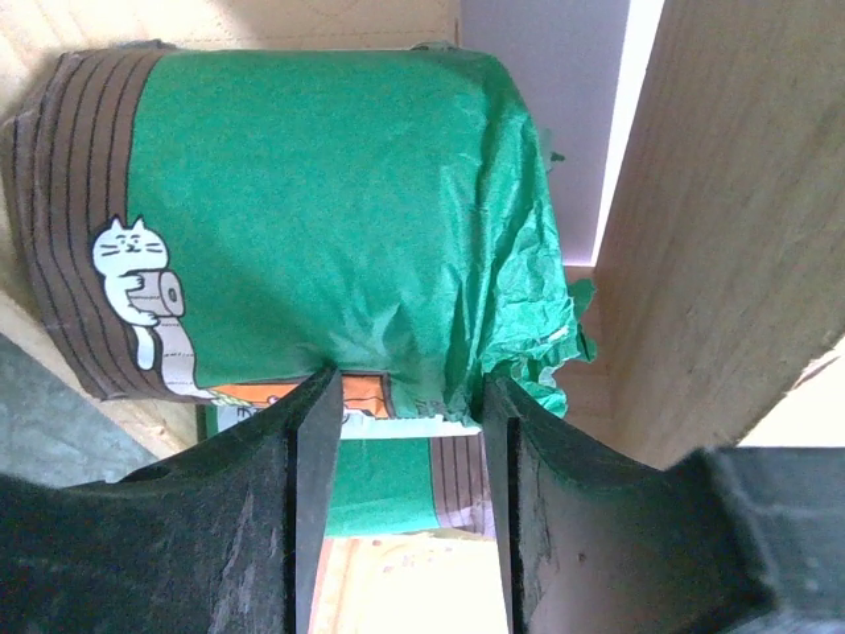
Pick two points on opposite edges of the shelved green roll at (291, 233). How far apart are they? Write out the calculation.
Actual size ≈ 13.9 cm
Opposite edges: (14, 229), (557, 237)
Apparent size = √((557 − 14)² + (237 − 229)²) = 543 px
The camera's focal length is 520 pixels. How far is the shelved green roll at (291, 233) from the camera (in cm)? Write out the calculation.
Distance = focal length × actual size / apparent size = 520 × 13.9 / 543 = 13.3 cm
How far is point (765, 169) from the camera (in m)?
0.146
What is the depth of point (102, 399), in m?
0.162
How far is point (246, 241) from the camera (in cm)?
12.6
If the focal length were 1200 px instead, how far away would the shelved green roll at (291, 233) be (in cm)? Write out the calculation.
Distance = focal length × actual size / apparent size = 1200 × 13.9 / 543 = 30.7 cm
